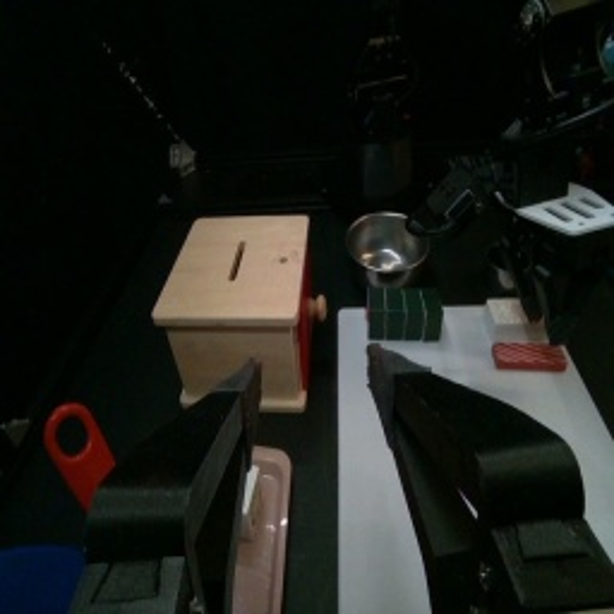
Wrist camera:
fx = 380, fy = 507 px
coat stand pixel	coat stand not found
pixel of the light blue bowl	not found
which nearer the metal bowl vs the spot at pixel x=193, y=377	the spot at pixel x=193, y=377
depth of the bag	not in view
